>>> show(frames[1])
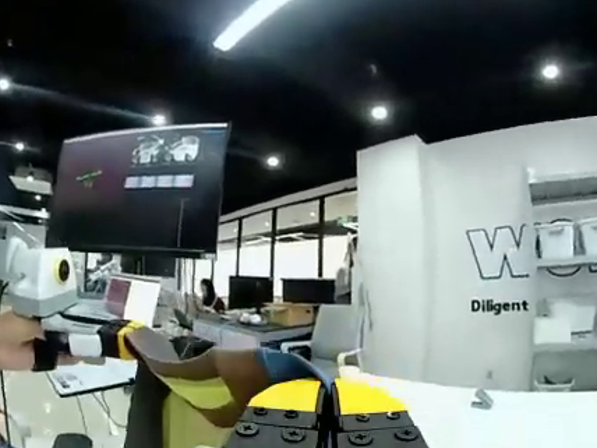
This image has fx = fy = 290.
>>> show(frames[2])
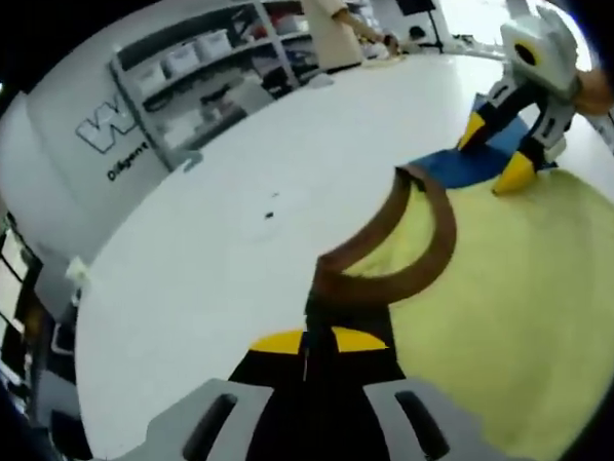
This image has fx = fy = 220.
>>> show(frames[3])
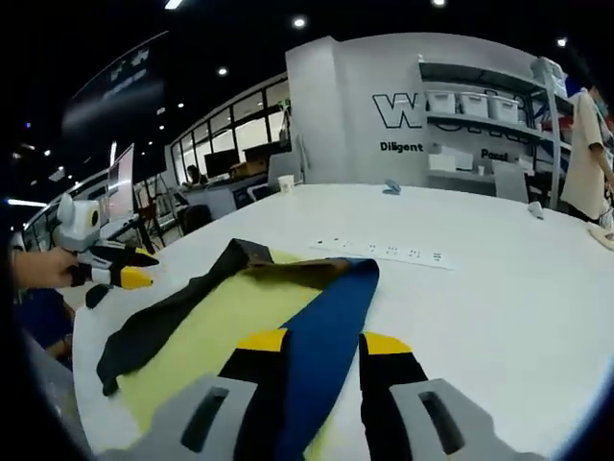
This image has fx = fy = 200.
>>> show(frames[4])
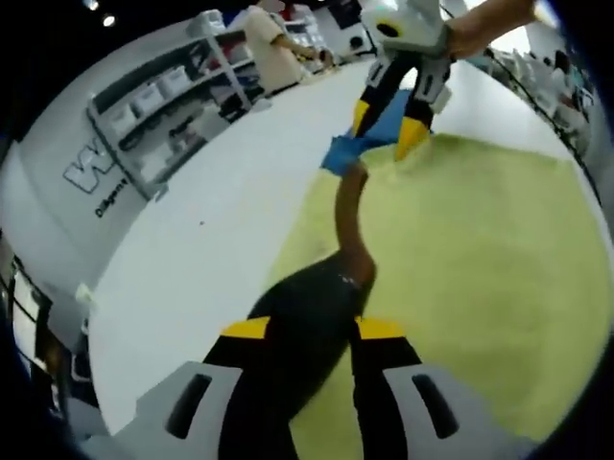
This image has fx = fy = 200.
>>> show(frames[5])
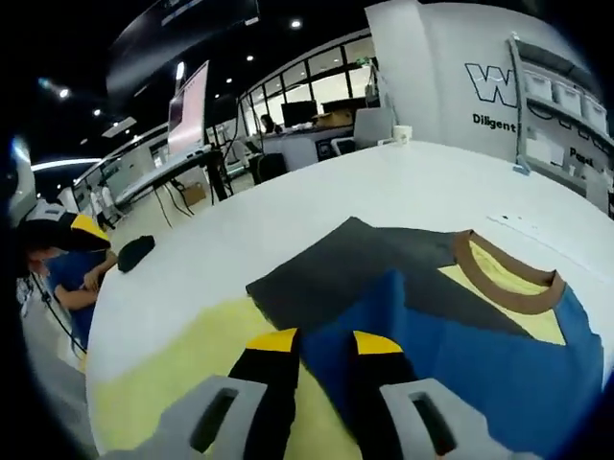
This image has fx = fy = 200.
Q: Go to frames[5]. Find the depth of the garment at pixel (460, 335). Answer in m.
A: Measured from the camera, the garment at pixel (460, 335) is 0.10 m away.
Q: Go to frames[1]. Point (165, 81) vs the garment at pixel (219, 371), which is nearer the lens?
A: For point (165, 81) versus the garment at pixel (219, 371), closer to the camera is the garment at pixel (219, 371).
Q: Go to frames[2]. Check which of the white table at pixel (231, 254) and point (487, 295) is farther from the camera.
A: Of the white table at pixel (231, 254) and point (487, 295), the more distant from the viewpoint is the white table at pixel (231, 254).
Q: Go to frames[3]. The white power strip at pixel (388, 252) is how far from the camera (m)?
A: The white power strip at pixel (388, 252) appears at a camera distance of 0.35 m.
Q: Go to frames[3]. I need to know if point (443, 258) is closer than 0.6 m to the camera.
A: yes
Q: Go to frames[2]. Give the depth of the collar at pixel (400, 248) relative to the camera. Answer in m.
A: The range from the camera to the collar at pixel (400, 248) is 0.15 m.
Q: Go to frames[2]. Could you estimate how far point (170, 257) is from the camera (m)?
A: The camera is separated from point (170, 257) by 0.26 m.
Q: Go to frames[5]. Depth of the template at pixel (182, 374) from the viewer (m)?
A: The template at pixel (182, 374) appears at a camera distance of 0.10 m.
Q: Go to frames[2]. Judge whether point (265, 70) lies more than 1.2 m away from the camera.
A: yes
